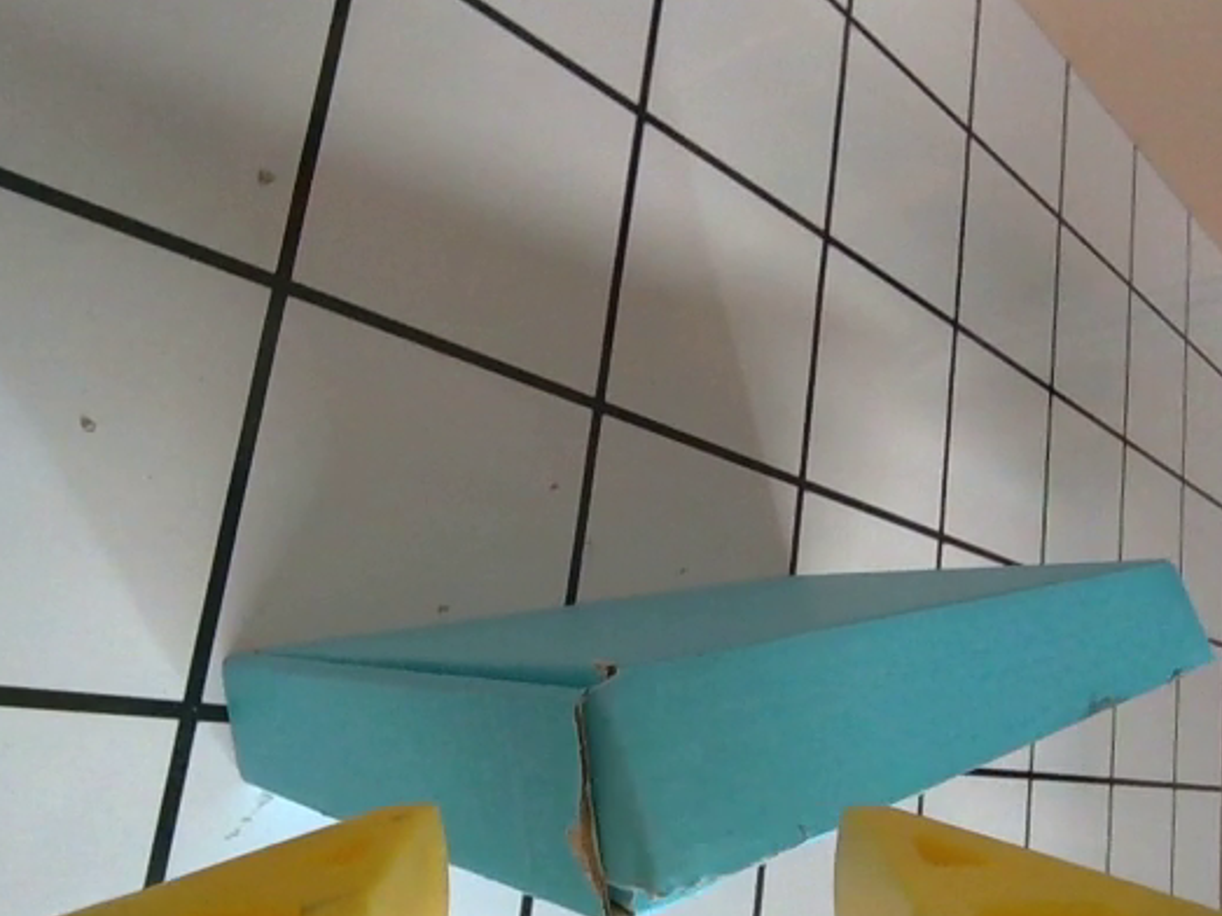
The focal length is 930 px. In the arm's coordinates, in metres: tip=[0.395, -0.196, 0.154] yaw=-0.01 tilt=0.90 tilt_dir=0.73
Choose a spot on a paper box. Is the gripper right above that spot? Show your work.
Paper box: at (615, 753)
Where the gripper would land: (175, 716)
Error right in the picture ≈ 0.010 m
Error up in the picture ≈ 0.007 m (measured parallel to the ground, though from here the point appears below the landing spot)
Picture right, in the arm's axes = (cos(yaw), sin(yaw)) = (cos(-0.01), sin(-0.01)) = (1.000, -0.010)
Picture up, in the arm's axes = (-sin(yaw), cos(yaw)) = (0.010, 1.000)
Move = error right × picture right + error up × picture up = 0.010 × (1.000, -0.010) + 0.007 × (0.010, 1.000) = (0.010, 0.007) m
New position = tip + move = (0.395, -0.196) + (0.010, 0.007) = (0.405, -0.189) m
Distance to move = √(0.010² + 0.007²) = 0.012 m
Lined up (within 0.02 m)? 0.012 < 0.02, so yes
